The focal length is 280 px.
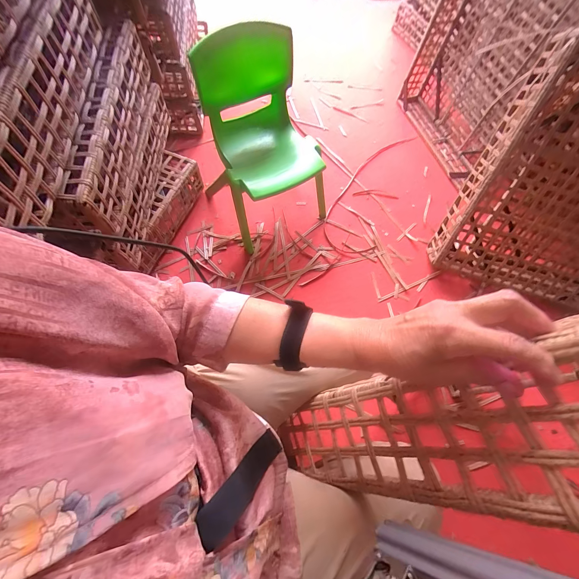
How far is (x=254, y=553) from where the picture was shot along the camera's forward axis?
0.272 meters

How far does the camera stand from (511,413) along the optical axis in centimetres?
22.9

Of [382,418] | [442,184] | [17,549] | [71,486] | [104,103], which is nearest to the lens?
[17,549]

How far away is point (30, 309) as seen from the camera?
0.521 ft

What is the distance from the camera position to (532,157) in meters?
0.744

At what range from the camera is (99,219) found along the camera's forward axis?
1.904 feet

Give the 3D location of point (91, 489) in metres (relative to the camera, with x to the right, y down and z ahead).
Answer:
(-0.108, 0.109, 0.151)

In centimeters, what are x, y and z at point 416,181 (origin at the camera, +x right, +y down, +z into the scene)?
(53.4, -45.2, 116.4)

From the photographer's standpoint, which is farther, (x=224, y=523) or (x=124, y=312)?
(x=224, y=523)

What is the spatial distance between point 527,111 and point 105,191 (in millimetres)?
1021

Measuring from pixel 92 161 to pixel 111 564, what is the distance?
2.122 feet

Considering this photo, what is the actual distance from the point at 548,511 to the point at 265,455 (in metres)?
0.263

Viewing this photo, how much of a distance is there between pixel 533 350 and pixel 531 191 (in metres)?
0.857

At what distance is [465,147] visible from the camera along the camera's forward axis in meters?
1.199

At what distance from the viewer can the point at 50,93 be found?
0.475 m

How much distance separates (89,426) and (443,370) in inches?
10.01

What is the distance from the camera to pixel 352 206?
1.090 metres

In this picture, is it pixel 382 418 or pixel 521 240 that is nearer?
pixel 382 418

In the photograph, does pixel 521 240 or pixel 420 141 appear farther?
pixel 420 141

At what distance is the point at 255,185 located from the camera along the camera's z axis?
0.826 metres

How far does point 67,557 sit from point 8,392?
84 mm

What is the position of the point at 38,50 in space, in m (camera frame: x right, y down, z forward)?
(-0.414, -0.393, 0.456)

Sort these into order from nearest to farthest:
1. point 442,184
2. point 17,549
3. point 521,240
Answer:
1. point 17,549
2. point 521,240
3. point 442,184
